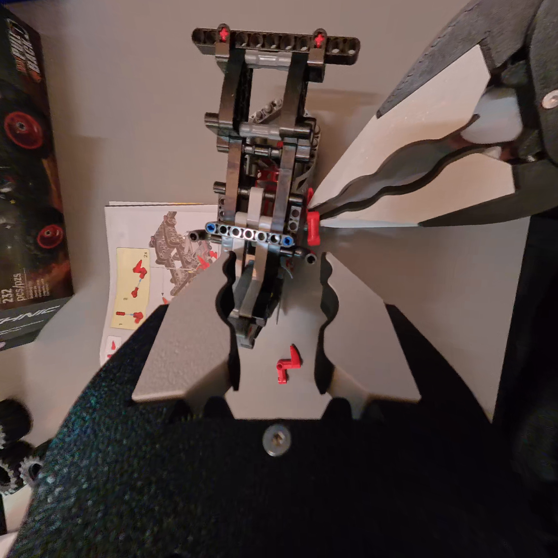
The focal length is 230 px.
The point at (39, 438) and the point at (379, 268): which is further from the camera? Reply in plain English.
Ranking the point at (39, 438) and the point at (379, 268) by depth, the farther comes out as the point at (39, 438).
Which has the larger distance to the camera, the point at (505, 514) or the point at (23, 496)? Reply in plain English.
As for the point at (505, 514) and the point at (23, 496), the farther away is the point at (23, 496).
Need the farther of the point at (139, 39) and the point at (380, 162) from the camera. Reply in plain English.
Of the point at (139, 39) and the point at (380, 162), the more remote from the camera is the point at (139, 39).
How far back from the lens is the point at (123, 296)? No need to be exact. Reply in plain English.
From where the picture was taken, the point at (123, 296) is about 25 centimeters away.
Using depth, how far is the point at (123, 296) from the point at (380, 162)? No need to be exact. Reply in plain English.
The Euclidean distance from the point at (123, 296) to the point at (380, 162) measures 27 centimeters.
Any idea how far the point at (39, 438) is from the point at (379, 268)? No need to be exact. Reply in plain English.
The point at (39, 438) and the point at (379, 268) are 46 centimeters apart.
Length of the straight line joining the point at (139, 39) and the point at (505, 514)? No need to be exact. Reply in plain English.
Taking depth into account, the point at (139, 39) and the point at (505, 514) are 36 centimeters apart.
